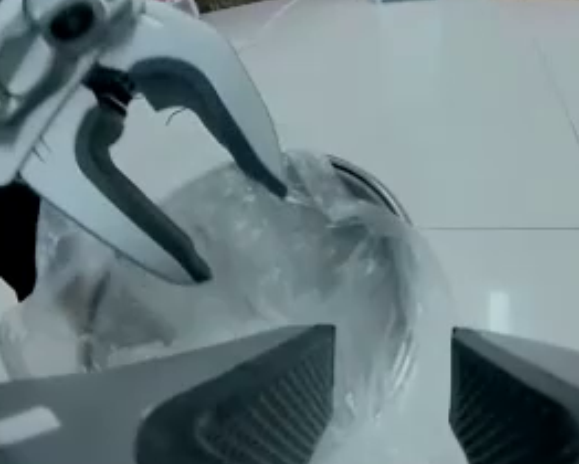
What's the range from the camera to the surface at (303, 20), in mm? 1314 millimeters
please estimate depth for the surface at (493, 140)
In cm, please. 56.6 centimeters
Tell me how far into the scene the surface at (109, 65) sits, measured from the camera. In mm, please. 134 millimeters
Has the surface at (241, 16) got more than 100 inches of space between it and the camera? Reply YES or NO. NO
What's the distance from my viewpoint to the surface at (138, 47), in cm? 13.4 centimeters
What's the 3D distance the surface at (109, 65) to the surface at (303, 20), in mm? 1462 millimeters
